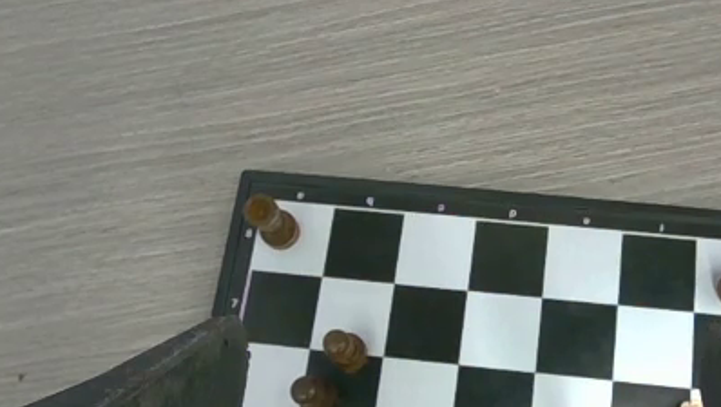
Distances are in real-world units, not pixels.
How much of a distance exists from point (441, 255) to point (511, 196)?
0.041 m

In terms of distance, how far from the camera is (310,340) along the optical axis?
335mm

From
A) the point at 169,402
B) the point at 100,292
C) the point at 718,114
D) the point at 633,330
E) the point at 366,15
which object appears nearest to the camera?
the point at 169,402

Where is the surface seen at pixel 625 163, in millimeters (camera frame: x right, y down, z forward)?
(123, -19, 350)

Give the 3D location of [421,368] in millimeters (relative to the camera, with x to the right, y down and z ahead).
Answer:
(26, 68, 321)

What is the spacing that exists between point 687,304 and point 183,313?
0.222 metres

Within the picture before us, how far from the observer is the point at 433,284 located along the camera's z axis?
0.333 metres

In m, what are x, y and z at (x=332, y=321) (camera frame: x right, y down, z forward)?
(-0.011, 0.050, 0.336)

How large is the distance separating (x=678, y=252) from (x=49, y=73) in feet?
1.058

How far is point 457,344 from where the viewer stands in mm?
322

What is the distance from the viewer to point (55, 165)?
40.9cm

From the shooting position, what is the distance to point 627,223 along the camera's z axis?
324 millimetres

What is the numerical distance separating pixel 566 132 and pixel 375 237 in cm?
10.3

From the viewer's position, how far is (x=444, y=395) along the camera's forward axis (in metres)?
0.315

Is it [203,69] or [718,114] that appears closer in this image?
[718,114]

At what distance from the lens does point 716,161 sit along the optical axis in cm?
34.2

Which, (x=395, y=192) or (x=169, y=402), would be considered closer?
(x=169, y=402)

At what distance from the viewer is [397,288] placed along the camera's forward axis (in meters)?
0.335

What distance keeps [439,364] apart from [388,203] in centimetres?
7.5

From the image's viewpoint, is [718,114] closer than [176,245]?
Yes

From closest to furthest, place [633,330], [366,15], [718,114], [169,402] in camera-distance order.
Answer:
[169,402], [633,330], [718,114], [366,15]

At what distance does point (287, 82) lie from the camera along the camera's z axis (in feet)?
1.312

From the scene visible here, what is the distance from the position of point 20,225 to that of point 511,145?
23.7 cm
